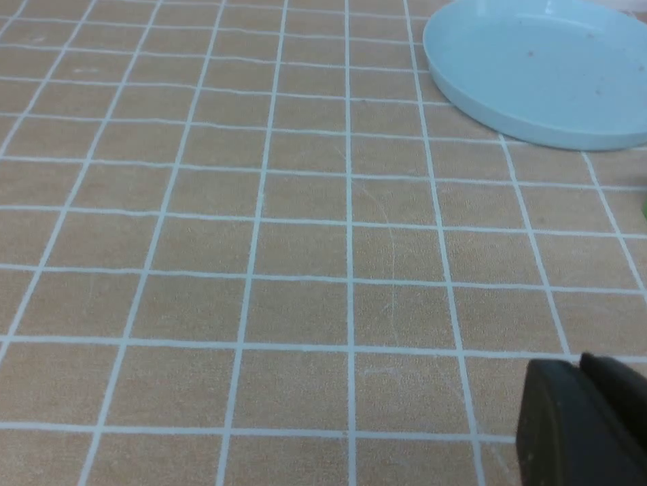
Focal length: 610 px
Question: Length of the straight line joining pixel <45, 206> and pixel <603, 442>?
[1] 873 mm [2] 508 mm [3] 172 mm [4] 296 mm
Answer: 4

Question: Camera-to-pixel <181, 33> range?
[1] 211 mm [2] 447 mm [3] 99 mm [4] 950 mm
Answer: 2

Question: How far from the camera would you say pixel <42, 233> is?
[1] 465 mm [2] 713 mm [3] 198 mm [4] 303 mm
Answer: 4

Question: Give the 3D distance separating pixel <424, 268> and pixel <28, 308>.
[1] 640 mm [2] 96 mm [3] 181 mm [4] 340 mm
Answer: 3

Question: Say how far pixel <42, 233> is from pixel <181, 33>.
[1] 912 mm [2] 207 mm [3] 1912 mm [4] 435 mm
Answer: 2

